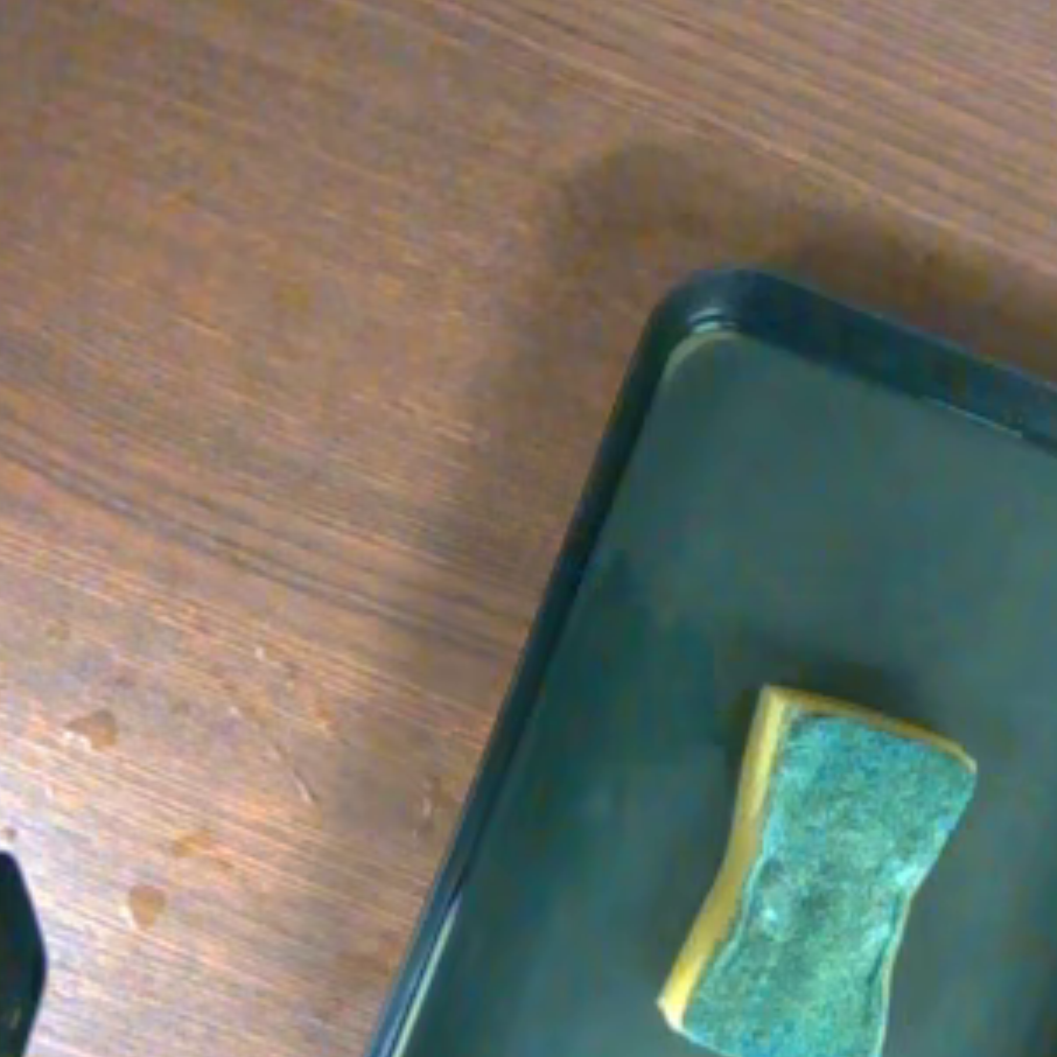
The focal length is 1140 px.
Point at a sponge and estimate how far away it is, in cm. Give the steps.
Location: (855, 799)
Endpoints: (727, 862), (903, 921)
Apparent size = √((903 − 727)² + (921 − 862)²) = 186 px
Actual size ≈ 4.8 cm
Depth = focal length × actual size ÷ apparent size = 1140 × 4.8 ÷ 186 = 29.4 cm
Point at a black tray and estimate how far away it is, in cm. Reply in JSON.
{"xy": [887, 530], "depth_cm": 32.3}
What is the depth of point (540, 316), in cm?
32.8
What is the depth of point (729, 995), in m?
0.29
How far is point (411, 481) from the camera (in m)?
0.33
